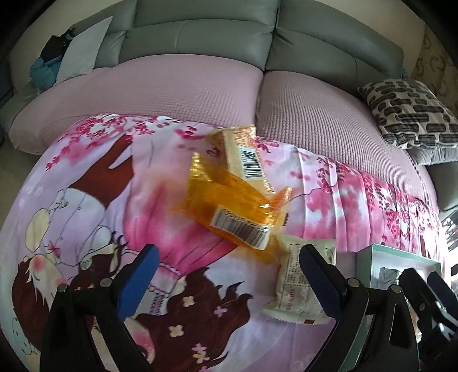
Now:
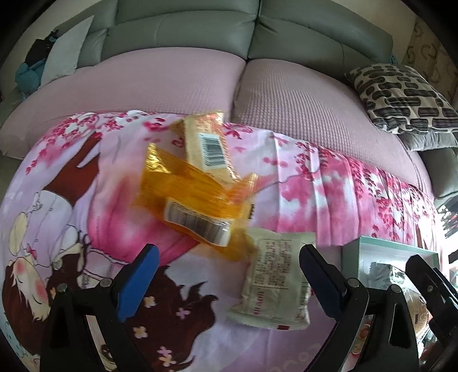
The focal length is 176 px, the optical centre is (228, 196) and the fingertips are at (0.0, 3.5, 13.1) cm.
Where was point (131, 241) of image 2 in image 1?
[171, 244]
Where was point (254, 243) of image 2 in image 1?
[286, 247]
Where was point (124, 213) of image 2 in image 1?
[162, 216]
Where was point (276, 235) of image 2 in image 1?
[303, 240]
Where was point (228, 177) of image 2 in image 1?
[264, 188]
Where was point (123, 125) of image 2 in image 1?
[154, 130]
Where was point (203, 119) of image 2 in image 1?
[240, 133]
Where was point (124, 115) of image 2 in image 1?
[154, 121]
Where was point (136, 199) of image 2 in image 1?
[178, 204]
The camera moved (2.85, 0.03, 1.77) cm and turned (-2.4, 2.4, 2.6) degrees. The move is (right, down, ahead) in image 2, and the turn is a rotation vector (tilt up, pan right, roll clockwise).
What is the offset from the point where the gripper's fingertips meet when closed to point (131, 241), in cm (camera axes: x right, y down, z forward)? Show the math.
In image 1: (171, 244)
Lens distortion: too large to triangulate
Depth by eye ~ 13.8 cm
Right of the camera ~ -8.7 cm
Down from the camera ~ 4.0 cm
Offset = (right, down, depth) - fingertips = (-8.7, 4.0, 13.8) - (0.0, 3.5, 13.1) = (-8.7, 0.5, 0.7) cm
If I closed now, would that point be between the fingertips? no
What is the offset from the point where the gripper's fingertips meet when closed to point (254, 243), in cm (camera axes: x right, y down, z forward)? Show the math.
In image 1: (286, 247)
Lens distortion: too large to triangulate
Depth by eye ~ 14.0 cm
Right of the camera = (x - centre x) * depth / focal length = (254 - 228) * 14.0 / 176 = 2.1 cm
Down from the camera = (y - centre y) * depth / focal length = (243 - 196) * 14.0 / 176 = 3.7 cm
Offset = (right, down, depth) - fingertips = (2.1, 3.7, 14.0) - (0.0, 3.5, 13.1) = (2.1, 0.2, 0.9) cm
If I closed now, would that point be between the fingertips? maybe
